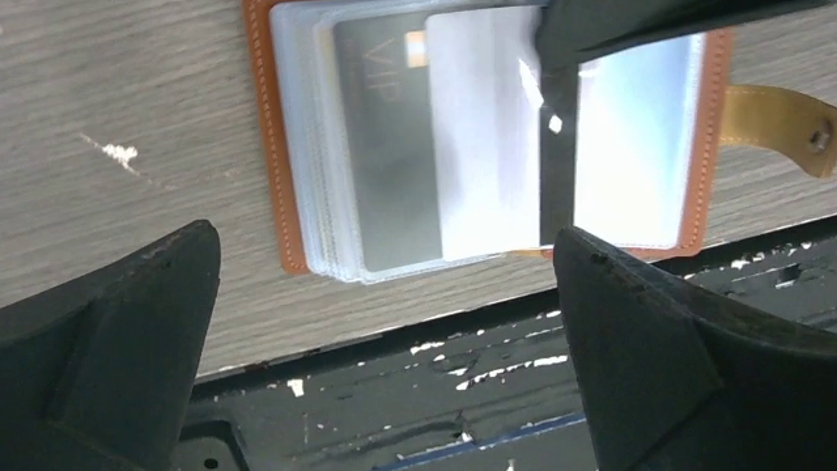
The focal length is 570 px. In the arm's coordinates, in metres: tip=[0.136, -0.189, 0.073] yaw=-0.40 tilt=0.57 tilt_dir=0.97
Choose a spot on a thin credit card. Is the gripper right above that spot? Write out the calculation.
Thin credit card: at (379, 43)
Spot straight below the gripper: (371, 193)
Offset right in the picture: about 0.004 m
Offset up in the picture: about 0.048 m
Picture right, in the arm's axes = (cos(yaw), sin(yaw)) = (cos(-0.40), sin(-0.40)) = (0.921, -0.389)
Picture up, in the arm's axes = (-sin(yaw), cos(yaw)) = (0.389, 0.921)
Move = offset right * picture right + offset up * picture up = 0.004 * (0.921, -0.389) + 0.048 * (0.389, 0.921) = (0.022, 0.043) m
Target = tip + move = (0.136, -0.189) + (0.022, 0.043) = (0.158, -0.146) m
Distance to move = sqrt(0.022^2 + 0.043^2) = 0.048 m
Lined up (within 0.02 m)? 0.048 >= 0.02, so no
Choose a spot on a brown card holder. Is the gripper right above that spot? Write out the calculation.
Brown card holder: at (765, 117)
Spot straight below the gripper: (371, 193)
Offset right in the picture: about 0.124 m
Offset up in the picture: about 0.025 m
Picture right, in the arm's axes = (cos(yaw), sin(yaw)) = (cos(-0.40), sin(-0.40)) = (0.921, -0.389)
Picture up, in the arm's axes = (-sin(yaw), cos(yaw)) = (0.389, 0.921)
Move = offset right * picture right + offset up * picture up = 0.124 * (0.921, -0.389) + 0.025 * (0.389, 0.921) = (0.124, -0.025) m
Target = tip + move = (0.136, -0.189) + (0.124, -0.025) = (0.260, -0.214) m
Distance to move = sqrt(0.124^2 + (-0.025)^2) = 0.126 m
Lined up (within 0.02 m)? 0.126 >= 0.02, so no
